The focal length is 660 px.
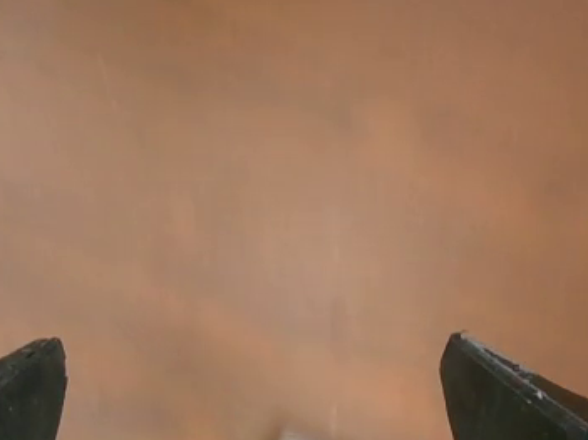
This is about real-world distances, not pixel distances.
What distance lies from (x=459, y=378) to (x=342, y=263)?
0.24 m

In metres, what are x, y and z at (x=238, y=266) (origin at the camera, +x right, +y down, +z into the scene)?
(-0.032, 0.027, 0.372)

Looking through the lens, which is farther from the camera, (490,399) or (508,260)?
(508,260)

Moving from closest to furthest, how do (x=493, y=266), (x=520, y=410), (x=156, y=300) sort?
(x=520, y=410) → (x=156, y=300) → (x=493, y=266)

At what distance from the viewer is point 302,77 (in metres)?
0.39

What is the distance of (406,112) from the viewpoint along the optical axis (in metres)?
0.40

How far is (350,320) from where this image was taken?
14.86 inches

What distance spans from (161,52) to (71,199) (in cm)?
9.8

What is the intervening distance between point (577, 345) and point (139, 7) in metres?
0.32

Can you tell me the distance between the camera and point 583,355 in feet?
1.29

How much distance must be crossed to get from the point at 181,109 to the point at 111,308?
0.392ft

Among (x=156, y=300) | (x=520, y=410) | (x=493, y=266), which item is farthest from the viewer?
(x=493, y=266)

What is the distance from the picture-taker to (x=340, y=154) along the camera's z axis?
388 millimetres

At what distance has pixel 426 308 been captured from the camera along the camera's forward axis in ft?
1.26

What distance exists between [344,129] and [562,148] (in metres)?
0.13

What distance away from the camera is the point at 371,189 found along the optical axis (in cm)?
38.8

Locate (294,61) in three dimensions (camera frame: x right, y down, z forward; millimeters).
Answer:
(0, -92, 390)

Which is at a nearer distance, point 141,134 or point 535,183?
point 141,134

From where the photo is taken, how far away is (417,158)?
39.4 cm

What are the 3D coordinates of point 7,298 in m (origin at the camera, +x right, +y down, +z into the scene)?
(-0.158, 0.043, 0.353)

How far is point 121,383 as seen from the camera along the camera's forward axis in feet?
1.17

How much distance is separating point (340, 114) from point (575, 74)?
0.15 metres

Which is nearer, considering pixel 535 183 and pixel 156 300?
pixel 156 300
